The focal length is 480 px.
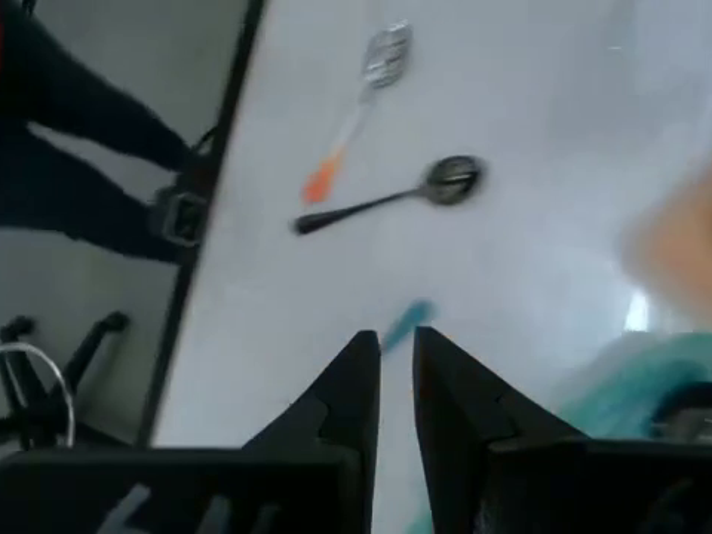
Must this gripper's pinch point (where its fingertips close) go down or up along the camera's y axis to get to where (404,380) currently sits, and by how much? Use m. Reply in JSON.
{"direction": "down", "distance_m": 0.075}

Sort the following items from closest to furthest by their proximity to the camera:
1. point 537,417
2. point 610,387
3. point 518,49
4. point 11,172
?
point 537,417
point 610,387
point 518,49
point 11,172

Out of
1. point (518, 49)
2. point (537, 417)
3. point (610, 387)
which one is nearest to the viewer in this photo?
point (537, 417)

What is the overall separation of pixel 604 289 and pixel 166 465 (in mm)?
392

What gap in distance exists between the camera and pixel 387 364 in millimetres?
409

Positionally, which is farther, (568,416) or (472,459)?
(568,416)

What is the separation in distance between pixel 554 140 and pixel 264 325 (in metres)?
0.296

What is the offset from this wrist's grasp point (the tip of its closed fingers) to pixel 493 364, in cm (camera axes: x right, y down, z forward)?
(10.0, 5.8, 27.6)

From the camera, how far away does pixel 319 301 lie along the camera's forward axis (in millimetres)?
435

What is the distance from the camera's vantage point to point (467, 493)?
72mm

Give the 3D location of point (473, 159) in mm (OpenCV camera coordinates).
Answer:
(100, -91, 414)

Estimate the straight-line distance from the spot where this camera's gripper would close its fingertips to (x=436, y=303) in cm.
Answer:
30.2

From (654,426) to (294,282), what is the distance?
11.89 inches

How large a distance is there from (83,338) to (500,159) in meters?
1.422

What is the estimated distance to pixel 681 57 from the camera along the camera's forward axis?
1.243ft

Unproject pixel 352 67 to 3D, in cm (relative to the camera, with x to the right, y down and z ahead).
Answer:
(-0.4, -18.9, 46.0)

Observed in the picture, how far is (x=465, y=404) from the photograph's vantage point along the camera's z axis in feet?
0.237

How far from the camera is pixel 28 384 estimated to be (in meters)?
1.386

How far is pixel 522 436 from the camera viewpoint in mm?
61

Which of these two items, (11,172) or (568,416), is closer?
(568,416)

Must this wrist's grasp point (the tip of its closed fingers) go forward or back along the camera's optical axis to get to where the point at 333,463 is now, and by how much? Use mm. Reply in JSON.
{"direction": "back", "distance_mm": 74}

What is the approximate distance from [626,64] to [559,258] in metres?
0.165

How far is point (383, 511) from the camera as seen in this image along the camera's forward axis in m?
0.392

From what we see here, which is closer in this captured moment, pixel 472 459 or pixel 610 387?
pixel 472 459

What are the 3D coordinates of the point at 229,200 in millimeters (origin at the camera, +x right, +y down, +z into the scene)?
(-126, -65, 477)

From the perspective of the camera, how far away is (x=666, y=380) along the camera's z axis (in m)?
0.349

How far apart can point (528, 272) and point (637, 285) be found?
0.253 feet
